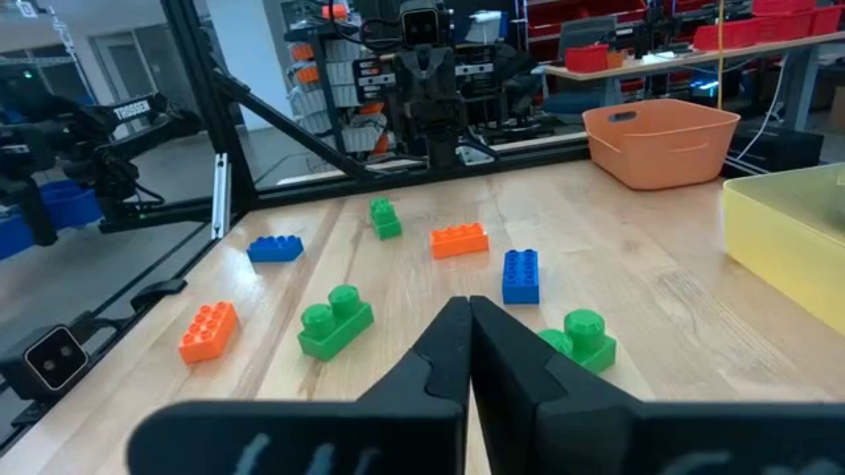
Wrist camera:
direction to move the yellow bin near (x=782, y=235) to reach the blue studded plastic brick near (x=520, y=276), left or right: left
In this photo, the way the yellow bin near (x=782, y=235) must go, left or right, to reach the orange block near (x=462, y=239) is left.
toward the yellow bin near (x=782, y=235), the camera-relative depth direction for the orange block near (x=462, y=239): closer
